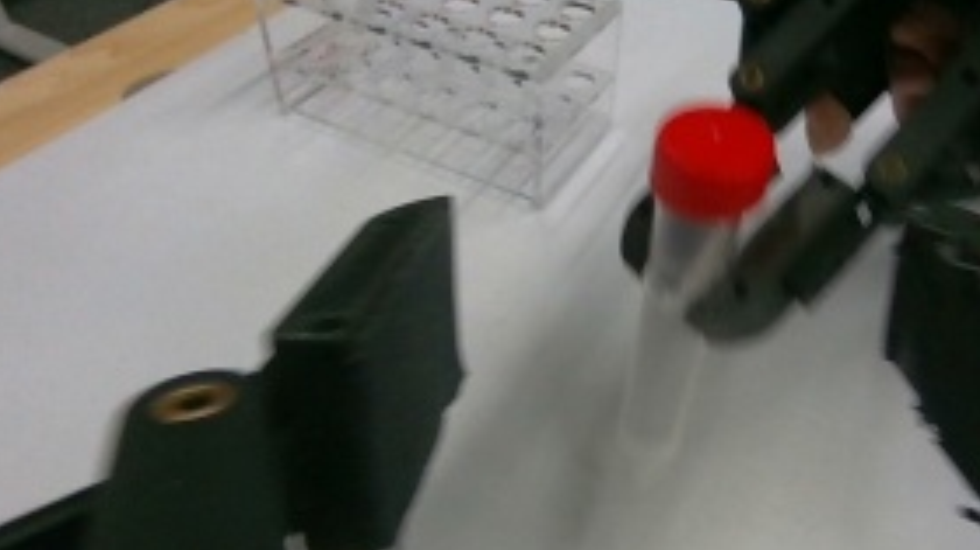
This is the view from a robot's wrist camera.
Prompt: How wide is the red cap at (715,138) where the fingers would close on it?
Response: 2.1 centimetres

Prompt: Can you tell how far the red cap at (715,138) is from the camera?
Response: 13.7 centimetres

